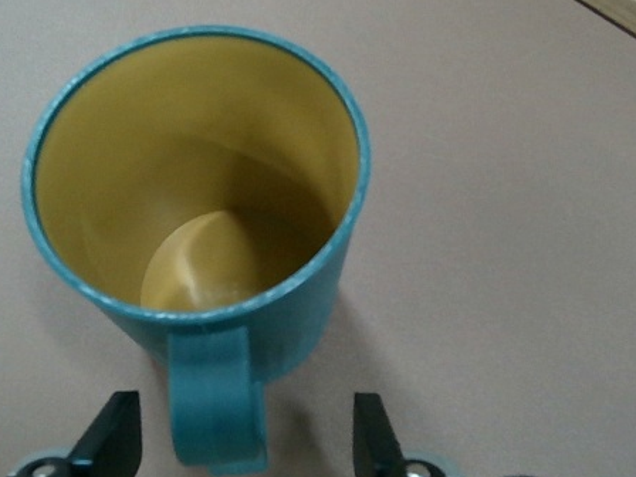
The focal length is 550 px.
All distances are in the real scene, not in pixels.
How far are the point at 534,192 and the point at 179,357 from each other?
0.18 meters

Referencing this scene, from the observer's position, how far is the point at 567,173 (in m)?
0.24

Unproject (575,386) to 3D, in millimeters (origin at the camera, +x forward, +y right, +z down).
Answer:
(204, 92, 53)

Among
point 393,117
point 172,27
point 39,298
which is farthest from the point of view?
point 172,27

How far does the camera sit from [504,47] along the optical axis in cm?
27.9

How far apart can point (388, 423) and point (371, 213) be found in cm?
11.0

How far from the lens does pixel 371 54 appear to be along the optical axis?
0.27 metres

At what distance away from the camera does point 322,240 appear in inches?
8.33

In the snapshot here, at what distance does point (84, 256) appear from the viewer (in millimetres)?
151

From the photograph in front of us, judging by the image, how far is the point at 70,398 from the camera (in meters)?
0.19

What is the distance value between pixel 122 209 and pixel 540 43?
0.22 meters

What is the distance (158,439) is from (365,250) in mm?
106

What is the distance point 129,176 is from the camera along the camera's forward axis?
17.3 centimetres

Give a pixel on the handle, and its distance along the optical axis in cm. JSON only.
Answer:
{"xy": [210, 402], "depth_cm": 11.3}

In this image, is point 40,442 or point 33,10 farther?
point 33,10

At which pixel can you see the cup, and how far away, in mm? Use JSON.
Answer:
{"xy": [199, 189], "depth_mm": 208}

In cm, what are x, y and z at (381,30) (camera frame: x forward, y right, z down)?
(28.2, 3.2, -10.6)

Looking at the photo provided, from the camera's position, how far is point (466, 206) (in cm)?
23.6

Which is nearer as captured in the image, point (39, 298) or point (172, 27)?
point (39, 298)
